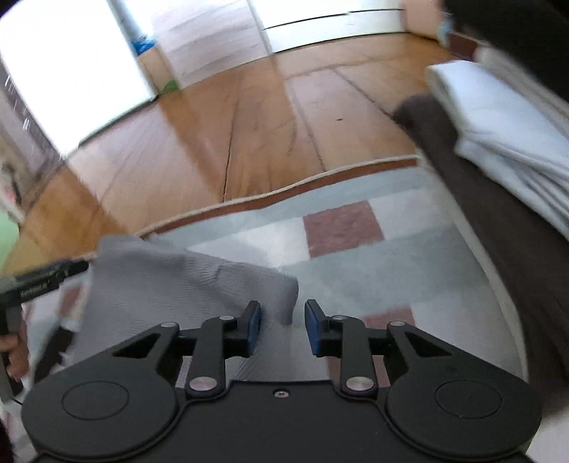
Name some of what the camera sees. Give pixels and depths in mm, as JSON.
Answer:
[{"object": "checked rug", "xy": [341, 228], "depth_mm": 235}, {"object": "patterned rug", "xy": [355, 192], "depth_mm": 258}]

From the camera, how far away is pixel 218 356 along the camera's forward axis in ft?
0.231

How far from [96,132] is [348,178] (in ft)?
5.567

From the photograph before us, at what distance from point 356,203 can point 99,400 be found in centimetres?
24.9

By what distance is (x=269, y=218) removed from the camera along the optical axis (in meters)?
0.271

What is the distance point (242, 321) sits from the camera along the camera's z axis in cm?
10.4

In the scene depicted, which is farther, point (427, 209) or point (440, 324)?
point (427, 209)

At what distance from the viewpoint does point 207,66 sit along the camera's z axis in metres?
1.008

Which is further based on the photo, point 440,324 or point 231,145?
point 231,145

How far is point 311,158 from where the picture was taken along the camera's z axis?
0.325 metres

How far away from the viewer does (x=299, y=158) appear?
0.333 m

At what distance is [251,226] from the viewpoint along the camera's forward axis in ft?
0.882

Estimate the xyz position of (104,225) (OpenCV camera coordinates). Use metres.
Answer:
(-0.330, -0.039, 0.418)

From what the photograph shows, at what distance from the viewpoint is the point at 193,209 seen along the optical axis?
1.076 ft

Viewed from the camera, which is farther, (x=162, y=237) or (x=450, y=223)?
(x=162, y=237)

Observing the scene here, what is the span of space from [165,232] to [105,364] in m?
0.277

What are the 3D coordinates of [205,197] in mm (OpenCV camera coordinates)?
(-99, -64, 338)

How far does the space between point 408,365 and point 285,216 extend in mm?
218
